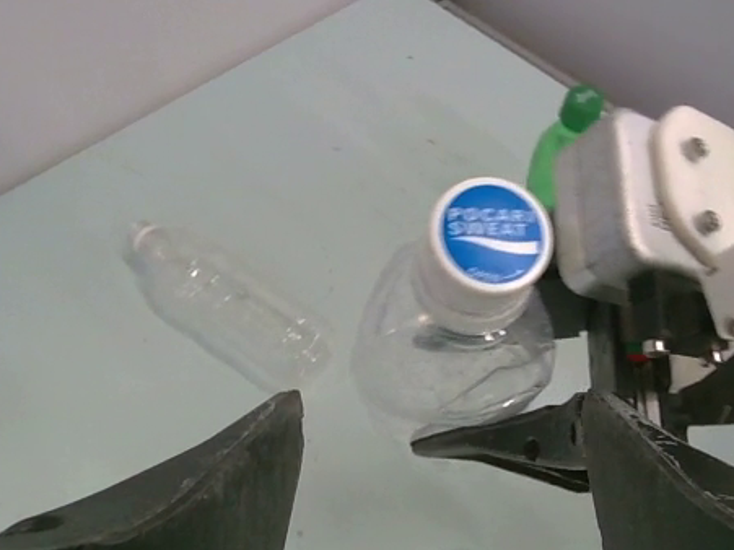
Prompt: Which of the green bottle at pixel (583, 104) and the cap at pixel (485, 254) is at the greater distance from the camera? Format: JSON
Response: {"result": "green bottle"}

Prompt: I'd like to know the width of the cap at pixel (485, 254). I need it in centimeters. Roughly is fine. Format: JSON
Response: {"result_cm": 3}

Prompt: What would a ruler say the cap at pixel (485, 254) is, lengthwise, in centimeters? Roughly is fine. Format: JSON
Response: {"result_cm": 4}

